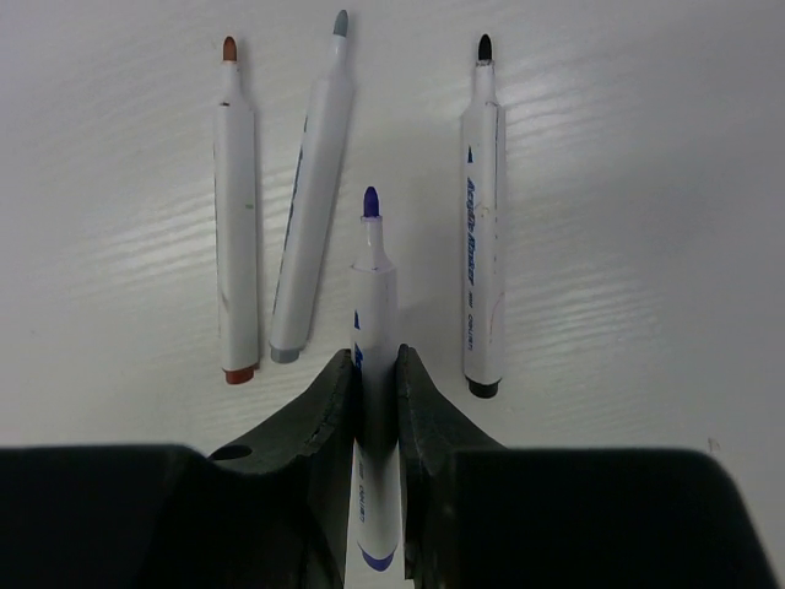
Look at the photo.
**Question:** Is the pen at pixel column 483, row 141 positioned less than 10 cm from the arm's fingertips? Answer yes or no.
**Answer:** yes

